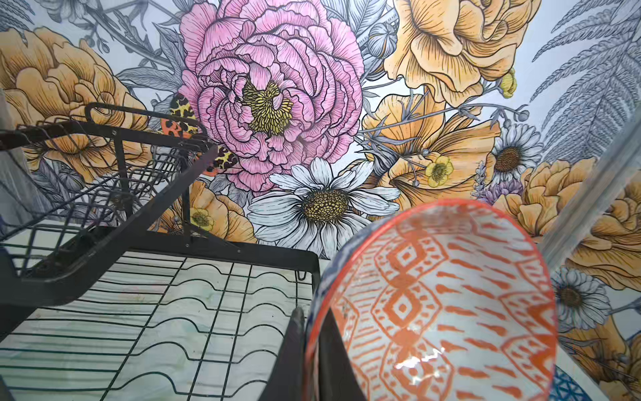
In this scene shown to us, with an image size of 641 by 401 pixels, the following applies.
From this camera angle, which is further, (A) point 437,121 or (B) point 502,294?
(A) point 437,121

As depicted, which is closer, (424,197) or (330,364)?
(330,364)

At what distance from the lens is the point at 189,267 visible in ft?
1.380

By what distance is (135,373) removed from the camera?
278mm

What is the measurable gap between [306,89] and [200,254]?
13.98 inches

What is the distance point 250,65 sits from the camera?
0.396 metres

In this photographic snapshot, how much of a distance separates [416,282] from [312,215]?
1.314 feet

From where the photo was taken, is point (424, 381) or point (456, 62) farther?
point (456, 62)

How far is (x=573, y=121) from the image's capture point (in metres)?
0.450

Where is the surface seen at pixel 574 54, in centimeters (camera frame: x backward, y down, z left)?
(-40.2, -23.3, -46.7)

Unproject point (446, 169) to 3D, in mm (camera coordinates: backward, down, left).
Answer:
(-485, -50, -287)

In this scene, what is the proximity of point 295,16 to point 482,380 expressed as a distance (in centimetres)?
45.9

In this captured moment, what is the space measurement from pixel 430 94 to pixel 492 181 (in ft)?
0.809

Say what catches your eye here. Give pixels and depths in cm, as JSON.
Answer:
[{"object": "dark blue bowl", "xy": [565, 386], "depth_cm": 35.1}, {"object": "rack", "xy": [173, 311], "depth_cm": 35.0}, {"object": "orange-white bowl", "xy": [440, 301], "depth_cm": 12.5}]

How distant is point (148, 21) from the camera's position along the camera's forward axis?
0.364m

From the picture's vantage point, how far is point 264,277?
44.2 cm

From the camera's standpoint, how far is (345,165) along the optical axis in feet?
1.561

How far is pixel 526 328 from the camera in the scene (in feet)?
0.366
